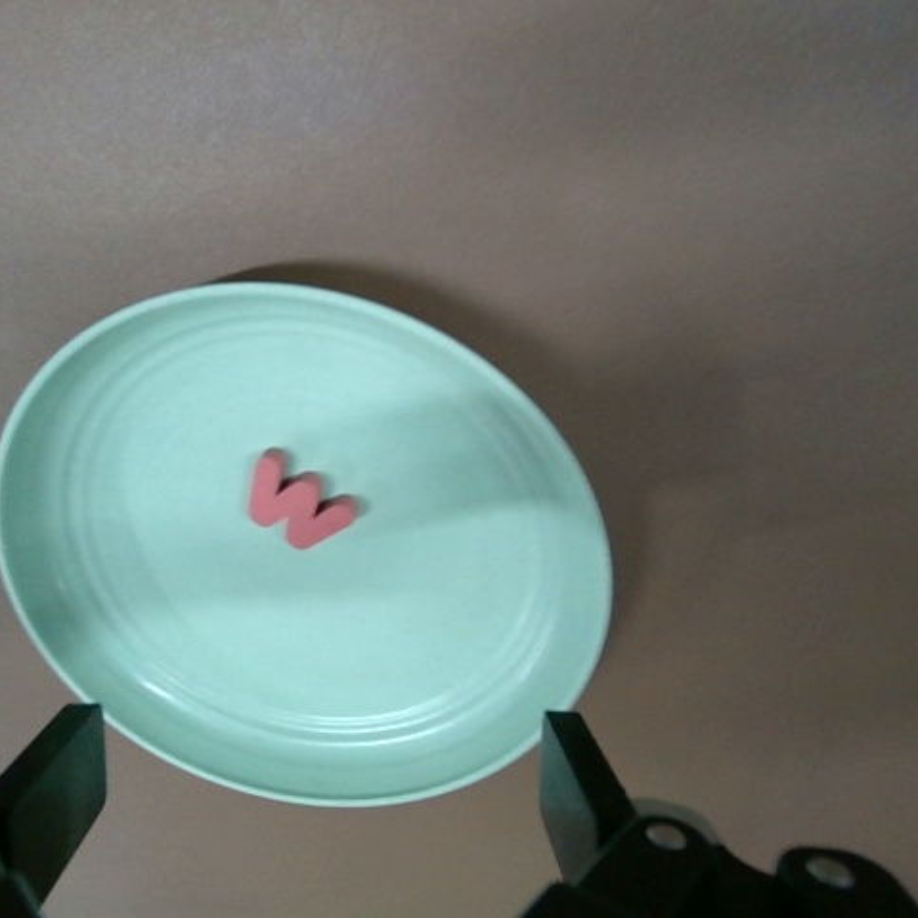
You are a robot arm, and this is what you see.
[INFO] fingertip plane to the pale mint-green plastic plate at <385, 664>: 109 mm.
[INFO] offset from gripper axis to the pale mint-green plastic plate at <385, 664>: Right: 15 mm, down: 20 mm.
